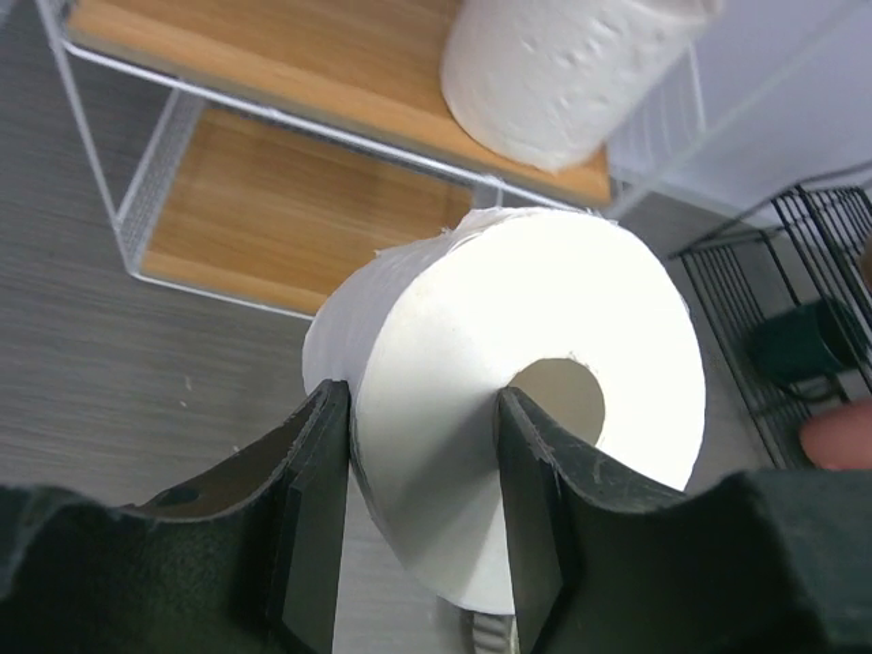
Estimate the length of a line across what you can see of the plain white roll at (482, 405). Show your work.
Real size ≈ 10.3 cm
Endpoints: (364, 491), (665, 274)
Apparent size = √((665 - 364)² + (491 - 274)²) = 371 px
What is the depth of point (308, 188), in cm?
53.3
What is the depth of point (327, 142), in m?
0.562
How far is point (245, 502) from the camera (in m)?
0.068
